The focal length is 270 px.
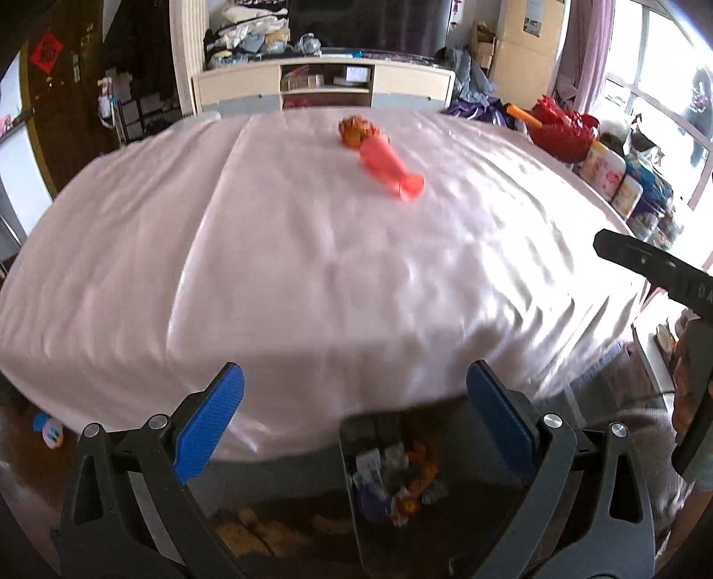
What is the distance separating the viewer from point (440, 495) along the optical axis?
0.349 metres

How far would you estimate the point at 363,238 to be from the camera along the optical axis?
20.9 cm

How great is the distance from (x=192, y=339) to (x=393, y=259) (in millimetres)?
146

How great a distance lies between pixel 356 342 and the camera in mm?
156

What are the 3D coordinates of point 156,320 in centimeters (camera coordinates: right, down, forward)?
(-13.3, 2.2, 14.5)

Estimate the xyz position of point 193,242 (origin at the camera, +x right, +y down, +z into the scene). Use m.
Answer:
(-0.133, -0.035, 0.192)

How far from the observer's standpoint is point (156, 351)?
5.25 inches

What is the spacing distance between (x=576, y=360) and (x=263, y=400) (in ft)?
1.364

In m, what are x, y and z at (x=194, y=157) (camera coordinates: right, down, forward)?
(-0.227, -0.181, 0.304)

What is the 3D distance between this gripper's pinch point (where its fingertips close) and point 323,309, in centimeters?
4.5

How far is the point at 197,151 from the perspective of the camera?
1.043 ft

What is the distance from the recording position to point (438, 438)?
406mm

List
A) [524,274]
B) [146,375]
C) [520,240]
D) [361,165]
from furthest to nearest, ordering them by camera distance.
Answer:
1. [361,165]
2. [520,240]
3. [524,274]
4. [146,375]

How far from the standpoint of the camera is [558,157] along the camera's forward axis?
0.449m

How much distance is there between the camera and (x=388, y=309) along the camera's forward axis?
0.552 ft

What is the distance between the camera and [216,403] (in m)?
0.084

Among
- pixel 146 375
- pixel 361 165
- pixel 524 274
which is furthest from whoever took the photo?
pixel 361 165

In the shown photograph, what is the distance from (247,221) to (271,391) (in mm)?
138

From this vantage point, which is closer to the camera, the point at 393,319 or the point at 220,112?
the point at 393,319

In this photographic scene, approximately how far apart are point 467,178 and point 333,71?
1438mm

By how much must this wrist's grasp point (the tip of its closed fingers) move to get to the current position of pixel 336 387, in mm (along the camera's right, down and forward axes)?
(-15, 37, 57)

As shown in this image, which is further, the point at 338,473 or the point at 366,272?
the point at 338,473

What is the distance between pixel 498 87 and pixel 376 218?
1909 millimetres

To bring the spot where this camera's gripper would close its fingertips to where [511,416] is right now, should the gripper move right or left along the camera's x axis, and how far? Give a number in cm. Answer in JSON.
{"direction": "right", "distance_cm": 4.8}

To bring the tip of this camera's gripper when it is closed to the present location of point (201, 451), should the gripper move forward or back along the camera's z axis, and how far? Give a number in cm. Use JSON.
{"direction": "back", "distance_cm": 6.4}

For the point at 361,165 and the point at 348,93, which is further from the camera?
the point at 348,93

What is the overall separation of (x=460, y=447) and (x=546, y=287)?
353 millimetres
